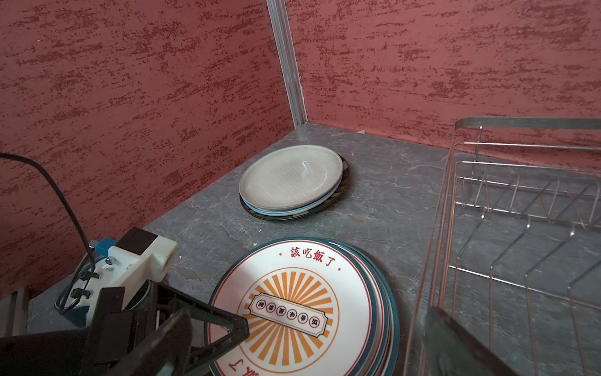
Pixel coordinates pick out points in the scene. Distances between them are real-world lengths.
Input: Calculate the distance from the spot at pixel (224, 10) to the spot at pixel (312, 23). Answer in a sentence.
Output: The straight-line distance between the spot at pixel (224, 10) and the spot at pixel (312, 23) is 212 mm.
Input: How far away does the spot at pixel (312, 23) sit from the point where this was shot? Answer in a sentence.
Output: From the lens, the spot at pixel (312, 23) is about 597 mm away.
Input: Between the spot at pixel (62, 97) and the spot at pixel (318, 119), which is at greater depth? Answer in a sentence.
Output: Between the spot at pixel (62, 97) and the spot at pixel (318, 119), the object deeper in the scene is the spot at pixel (318, 119).
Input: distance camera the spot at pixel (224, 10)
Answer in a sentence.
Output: Along the camera's viewing axis, the spot at pixel (224, 10) is 558 mm out.
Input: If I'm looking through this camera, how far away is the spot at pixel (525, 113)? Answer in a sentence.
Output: The distance between the lens and the spot at pixel (525, 113) is 395 mm.
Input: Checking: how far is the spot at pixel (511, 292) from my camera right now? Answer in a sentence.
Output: The photo places the spot at pixel (511, 292) at a depth of 260 mm.
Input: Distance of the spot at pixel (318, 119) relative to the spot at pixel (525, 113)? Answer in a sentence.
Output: Going straight from the spot at pixel (525, 113) to the spot at pixel (318, 119) covers 495 mm.
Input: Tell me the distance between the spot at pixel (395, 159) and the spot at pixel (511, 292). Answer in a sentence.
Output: The segment joining the spot at pixel (395, 159) and the spot at pixel (511, 292) has a length of 295 mm.
